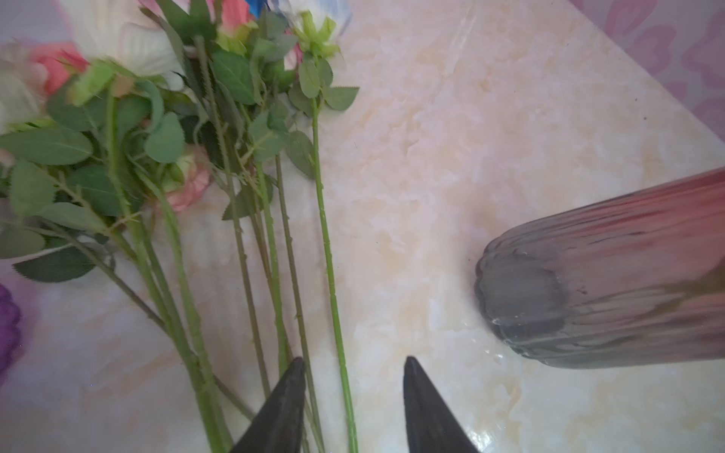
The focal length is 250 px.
Operator: Which way in the image would the pink bloom at (x=54, y=55) need to slide to cover the long green stem at (x=295, y=293), right or left?
Robot: Right
Operator: Suppose the left side of the image were blacked out. Would the pink bloom at (x=54, y=55) be hidden?
Robot: Yes
